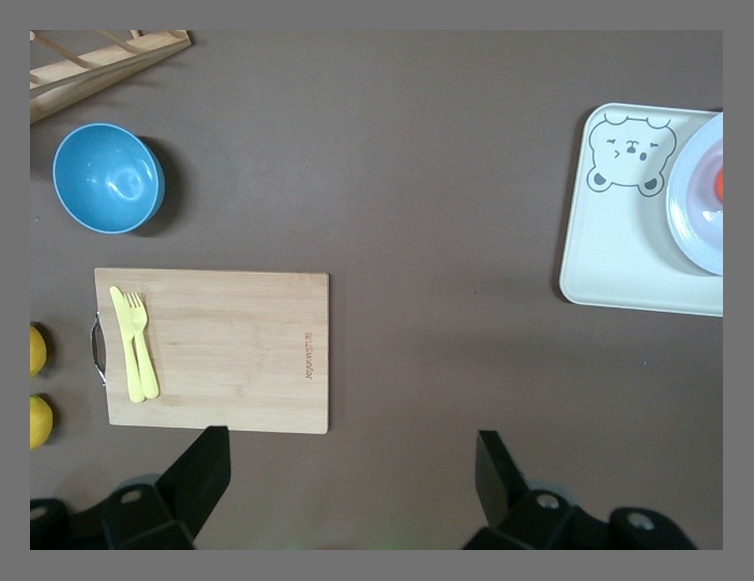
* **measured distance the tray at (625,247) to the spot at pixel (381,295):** 34.5 centimeters.
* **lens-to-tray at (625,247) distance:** 57.8 centimeters.
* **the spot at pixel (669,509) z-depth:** 64.4 centimeters.
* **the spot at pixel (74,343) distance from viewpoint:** 61.4 centimeters.
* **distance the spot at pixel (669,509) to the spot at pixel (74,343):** 93.6 centimeters.
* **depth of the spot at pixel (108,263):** 59.3 centimeters.
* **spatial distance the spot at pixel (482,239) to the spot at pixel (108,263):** 52.9 centimeters.
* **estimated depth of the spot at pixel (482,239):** 58.0 centimeters.
